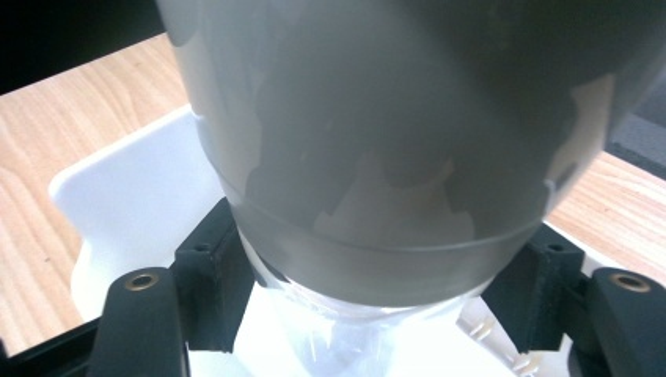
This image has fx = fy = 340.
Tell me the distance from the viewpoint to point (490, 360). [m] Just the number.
0.180

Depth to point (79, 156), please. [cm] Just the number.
27.0

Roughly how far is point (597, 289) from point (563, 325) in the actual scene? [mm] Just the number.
14

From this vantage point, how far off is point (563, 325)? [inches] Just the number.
2.8

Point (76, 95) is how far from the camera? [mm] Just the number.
317

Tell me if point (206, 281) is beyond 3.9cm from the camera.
Yes

